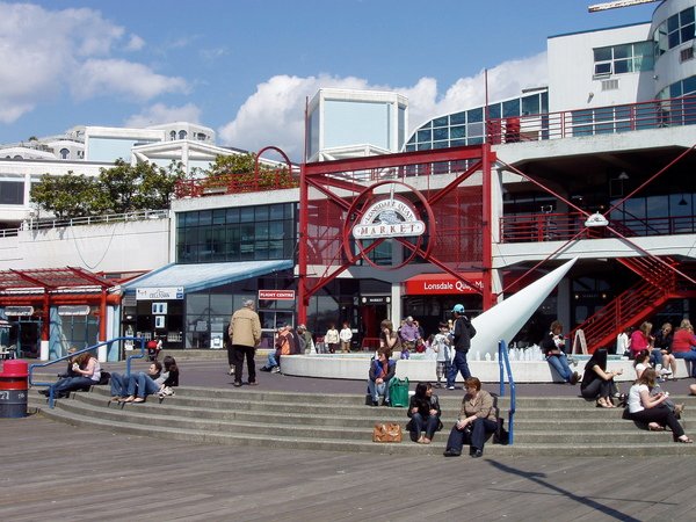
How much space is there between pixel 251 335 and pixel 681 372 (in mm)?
10593

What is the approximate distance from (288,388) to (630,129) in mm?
19876

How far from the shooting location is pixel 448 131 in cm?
6462

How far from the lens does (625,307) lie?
2917 centimetres

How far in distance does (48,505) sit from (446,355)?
9726 mm

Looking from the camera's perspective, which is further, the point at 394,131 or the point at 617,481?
the point at 394,131

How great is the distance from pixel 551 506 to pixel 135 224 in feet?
128

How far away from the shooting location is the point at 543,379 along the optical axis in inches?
715

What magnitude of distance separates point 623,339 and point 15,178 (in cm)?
4963

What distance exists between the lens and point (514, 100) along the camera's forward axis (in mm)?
59156

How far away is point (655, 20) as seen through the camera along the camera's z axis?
38156 mm

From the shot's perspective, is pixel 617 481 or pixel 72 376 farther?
pixel 72 376

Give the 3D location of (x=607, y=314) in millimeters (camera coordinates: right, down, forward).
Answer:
(9357, 1947, 30656)

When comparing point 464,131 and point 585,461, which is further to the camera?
point 464,131

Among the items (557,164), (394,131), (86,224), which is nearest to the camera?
(557,164)

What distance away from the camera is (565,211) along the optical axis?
36.1m

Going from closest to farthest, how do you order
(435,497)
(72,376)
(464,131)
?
1. (435,497)
2. (72,376)
3. (464,131)

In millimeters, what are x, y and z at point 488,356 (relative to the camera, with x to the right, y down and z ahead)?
(3145, 2135, 18953)

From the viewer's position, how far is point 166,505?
8992 millimetres

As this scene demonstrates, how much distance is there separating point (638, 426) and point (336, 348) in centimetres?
2334

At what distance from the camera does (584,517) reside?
8.40 metres

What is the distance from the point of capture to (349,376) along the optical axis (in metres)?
19.8

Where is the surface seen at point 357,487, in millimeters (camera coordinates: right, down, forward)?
(117, 2693, 10086)
